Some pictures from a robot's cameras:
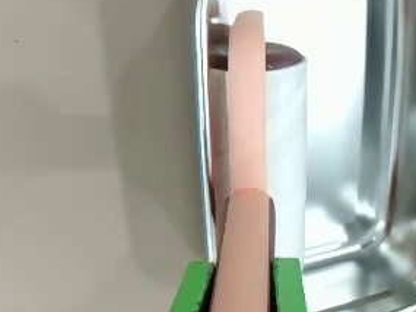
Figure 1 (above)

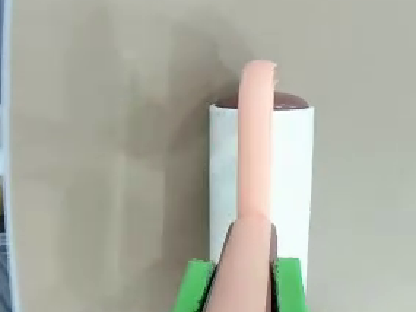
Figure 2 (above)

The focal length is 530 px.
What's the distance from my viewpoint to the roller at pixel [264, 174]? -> Roughly 17 cm.
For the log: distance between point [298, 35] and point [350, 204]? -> Roughly 12 cm.
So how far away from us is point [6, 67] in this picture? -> Roughly 19 cm.
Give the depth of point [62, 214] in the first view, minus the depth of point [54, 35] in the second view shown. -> 5 cm.
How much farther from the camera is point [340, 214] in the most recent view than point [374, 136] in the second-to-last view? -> 5 cm.
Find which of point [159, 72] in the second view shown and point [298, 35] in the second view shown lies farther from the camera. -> Point [298, 35] in the second view shown.
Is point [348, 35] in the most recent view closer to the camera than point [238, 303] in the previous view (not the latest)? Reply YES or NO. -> NO.
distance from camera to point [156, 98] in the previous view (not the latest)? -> Roughly 24 cm.
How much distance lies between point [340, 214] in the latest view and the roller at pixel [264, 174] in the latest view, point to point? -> Roughly 17 cm.
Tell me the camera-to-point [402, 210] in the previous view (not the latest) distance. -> Roughly 28 cm.
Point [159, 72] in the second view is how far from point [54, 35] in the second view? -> Roughly 5 cm.
